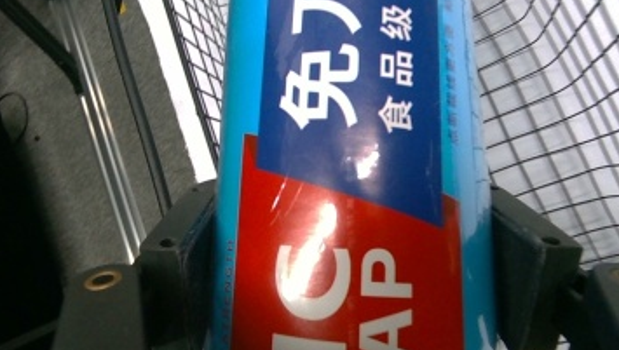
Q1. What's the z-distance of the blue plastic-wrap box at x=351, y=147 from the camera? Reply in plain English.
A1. Close to 6.5 cm.

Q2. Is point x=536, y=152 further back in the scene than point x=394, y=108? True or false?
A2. True

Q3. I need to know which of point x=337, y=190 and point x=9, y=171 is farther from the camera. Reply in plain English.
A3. Point x=9, y=171, I'd say.

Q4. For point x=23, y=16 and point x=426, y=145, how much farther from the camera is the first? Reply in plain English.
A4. 81.5 cm behind.

